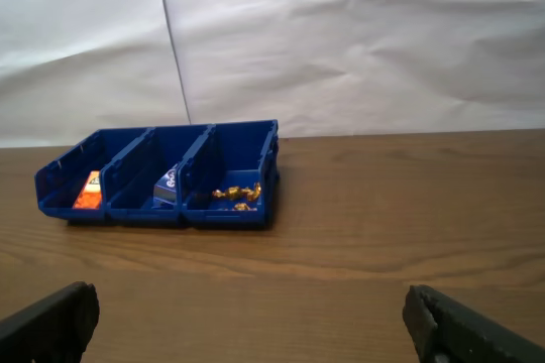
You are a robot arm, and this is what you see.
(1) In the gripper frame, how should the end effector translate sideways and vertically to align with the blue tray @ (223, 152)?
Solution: left: 55mm and down: 122mm
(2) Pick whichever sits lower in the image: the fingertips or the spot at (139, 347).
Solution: the spot at (139, 347)
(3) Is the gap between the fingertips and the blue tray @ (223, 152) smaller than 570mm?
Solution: yes
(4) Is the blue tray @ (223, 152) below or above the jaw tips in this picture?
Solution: above
